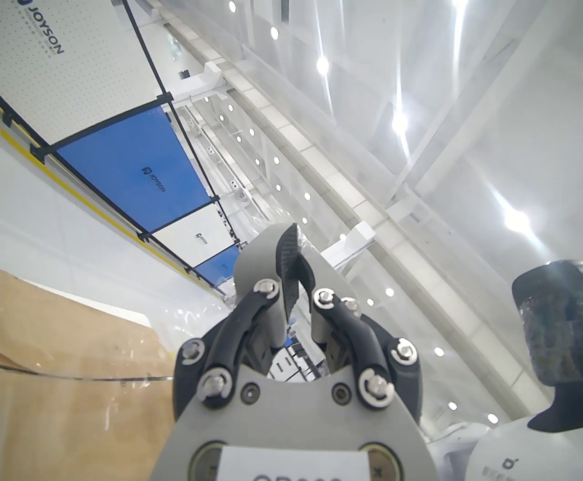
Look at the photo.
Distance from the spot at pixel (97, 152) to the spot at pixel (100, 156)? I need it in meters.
0.042 meters
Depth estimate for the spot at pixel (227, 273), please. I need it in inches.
191.8 inches
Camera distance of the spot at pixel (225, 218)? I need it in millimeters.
3471 millimeters
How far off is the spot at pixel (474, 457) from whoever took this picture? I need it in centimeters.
33.5 centimeters
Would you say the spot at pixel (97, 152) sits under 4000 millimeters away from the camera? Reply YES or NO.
YES
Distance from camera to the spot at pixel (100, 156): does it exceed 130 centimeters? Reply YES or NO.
YES
